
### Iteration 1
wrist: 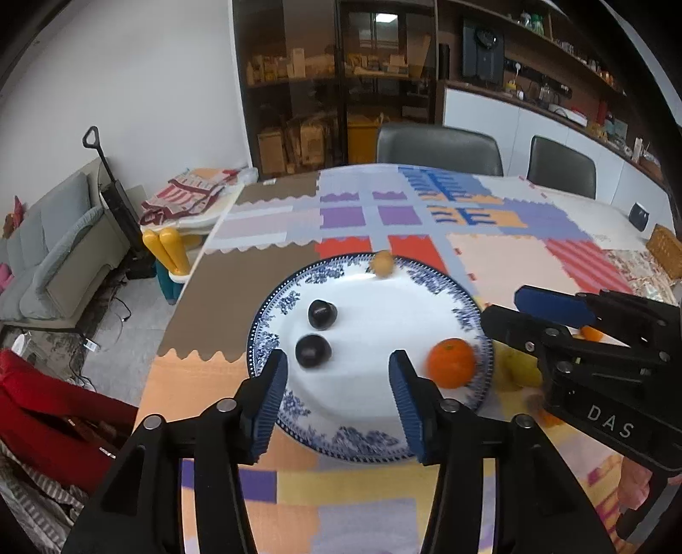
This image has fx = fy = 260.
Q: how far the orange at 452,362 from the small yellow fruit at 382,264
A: The segment joining the orange at 452,362 and the small yellow fruit at 382,264 has a length of 5.3 inches.

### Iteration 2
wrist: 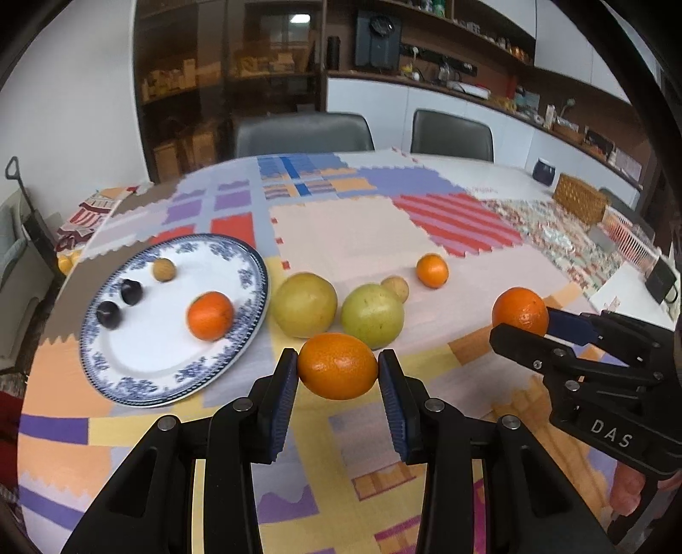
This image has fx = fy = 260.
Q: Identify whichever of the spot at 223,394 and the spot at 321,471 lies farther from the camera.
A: Of the pair the spot at 223,394 and the spot at 321,471, the one farther out is the spot at 223,394.
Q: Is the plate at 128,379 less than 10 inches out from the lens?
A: Yes.
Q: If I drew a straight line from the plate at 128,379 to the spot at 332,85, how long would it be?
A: The plate at 128,379 and the spot at 332,85 are 45.1 inches apart.

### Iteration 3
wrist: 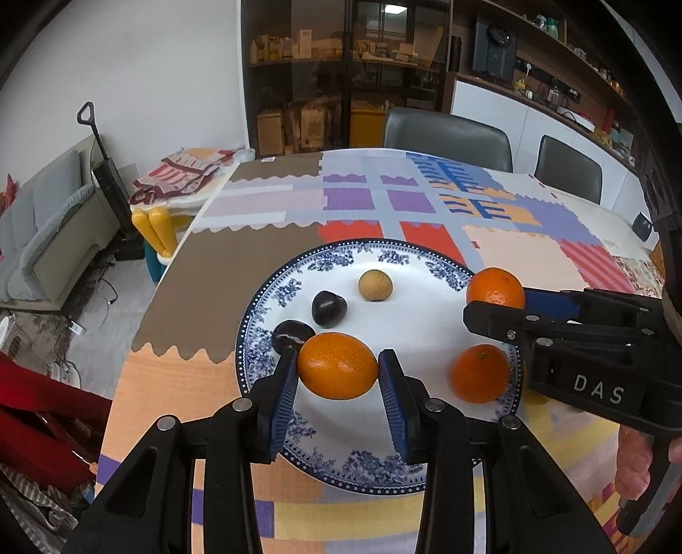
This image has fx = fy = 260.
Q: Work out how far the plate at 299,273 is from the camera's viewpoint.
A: In this image, the depth of the plate at 299,273 is roughly 8.9 inches.
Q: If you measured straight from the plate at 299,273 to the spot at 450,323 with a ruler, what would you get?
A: The plate at 299,273 and the spot at 450,323 are 5.3 inches apart.
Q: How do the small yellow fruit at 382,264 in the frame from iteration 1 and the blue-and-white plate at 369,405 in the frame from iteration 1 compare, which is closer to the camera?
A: Comparing how far the small yellow fruit at 382,264 in the frame from iteration 1 and the blue-and-white plate at 369,405 in the frame from iteration 1 are from the camera, the nearer is the blue-and-white plate.
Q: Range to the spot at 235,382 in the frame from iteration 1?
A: The camera depth at the spot at 235,382 in the frame from iteration 1 is 8.0 inches.
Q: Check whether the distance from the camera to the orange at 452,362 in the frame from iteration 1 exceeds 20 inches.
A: No.
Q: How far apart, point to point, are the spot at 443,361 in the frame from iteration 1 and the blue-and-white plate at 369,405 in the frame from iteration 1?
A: The actual distance between the spot at 443,361 in the frame from iteration 1 and the blue-and-white plate at 369,405 in the frame from iteration 1 is close to 2.5 inches.
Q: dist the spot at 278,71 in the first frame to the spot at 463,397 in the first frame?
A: The distance from the spot at 278,71 in the first frame to the spot at 463,397 in the first frame is 50.5 inches.
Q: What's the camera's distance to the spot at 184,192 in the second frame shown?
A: From the lens, the spot at 184,192 in the second frame shown is about 16.7 inches away.
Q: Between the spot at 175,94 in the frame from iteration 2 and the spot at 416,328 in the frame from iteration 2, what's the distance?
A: The direct distance between the spot at 175,94 in the frame from iteration 2 and the spot at 416,328 in the frame from iteration 2 works out to 50.2 inches.
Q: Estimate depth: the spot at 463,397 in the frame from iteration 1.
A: The range from the camera to the spot at 463,397 in the frame from iteration 1 is 6.8 inches.
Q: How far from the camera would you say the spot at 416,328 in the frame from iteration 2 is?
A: The spot at 416,328 in the frame from iteration 2 has a depth from the camera of 8.6 inches.
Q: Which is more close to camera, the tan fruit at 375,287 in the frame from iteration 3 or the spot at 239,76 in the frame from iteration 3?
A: For the tan fruit at 375,287 in the frame from iteration 3 versus the spot at 239,76 in the frame from iteration 3, closer to the camera is the tan fruit at 375,287 in the frame from iteration 3.
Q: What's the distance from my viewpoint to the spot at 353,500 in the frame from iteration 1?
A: Measured from the camera, the spot at 353,500 in the frame from iteration 1 is 5.3 inches away.
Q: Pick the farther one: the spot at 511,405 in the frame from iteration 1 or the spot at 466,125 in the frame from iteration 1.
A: Of the spot at 511,405 in the frame from iteration 1 and the spot at 466,125 in the frame from iteration 1, the more distant from the viewpoint is the spot at 466,125 in the frame from iteration 1.
